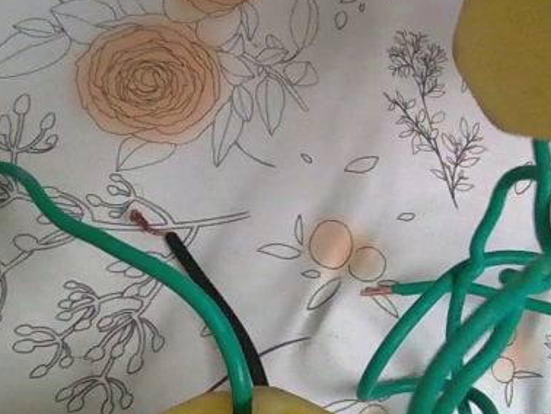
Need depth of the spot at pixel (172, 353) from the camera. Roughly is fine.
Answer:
5 inches.
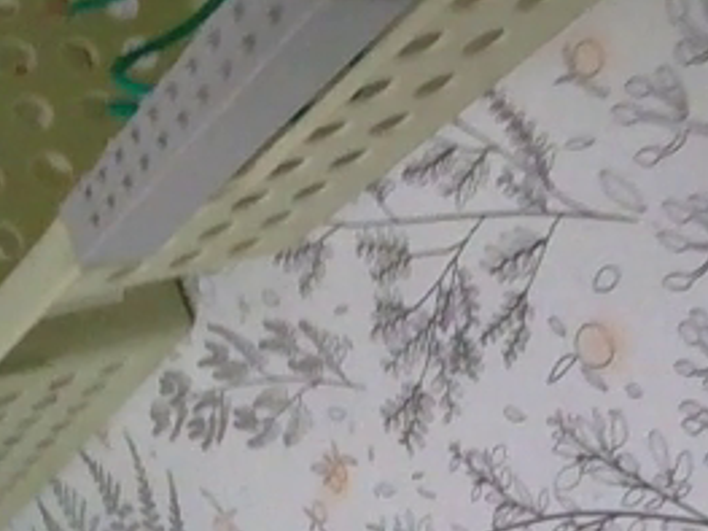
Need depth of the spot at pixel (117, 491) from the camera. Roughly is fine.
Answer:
15 inches.
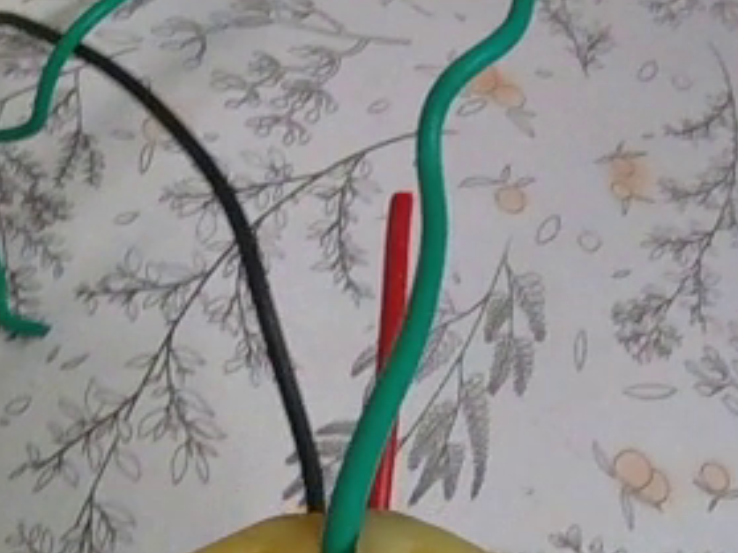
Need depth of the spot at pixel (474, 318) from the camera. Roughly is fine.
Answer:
9 inches.
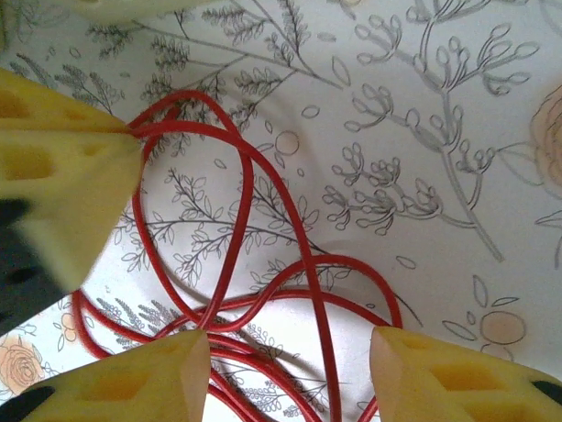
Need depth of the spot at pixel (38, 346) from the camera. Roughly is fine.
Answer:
7 inches.
